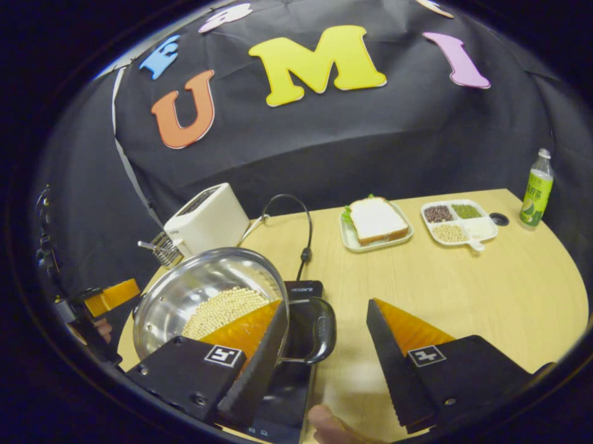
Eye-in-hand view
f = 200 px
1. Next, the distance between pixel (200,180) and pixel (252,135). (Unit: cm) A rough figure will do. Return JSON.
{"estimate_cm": 28}
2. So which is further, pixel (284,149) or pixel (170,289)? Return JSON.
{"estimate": "pixel (284,149)"}
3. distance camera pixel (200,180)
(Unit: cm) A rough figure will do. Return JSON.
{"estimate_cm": 69}
